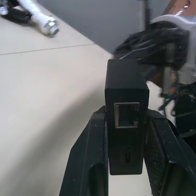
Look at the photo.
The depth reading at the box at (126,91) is 0.07 metres.
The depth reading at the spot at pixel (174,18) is 0.15 metres.
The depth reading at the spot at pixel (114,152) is 0.09 metres.
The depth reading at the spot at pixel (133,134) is 0.08 metres.
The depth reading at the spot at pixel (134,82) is 0.08 metres.
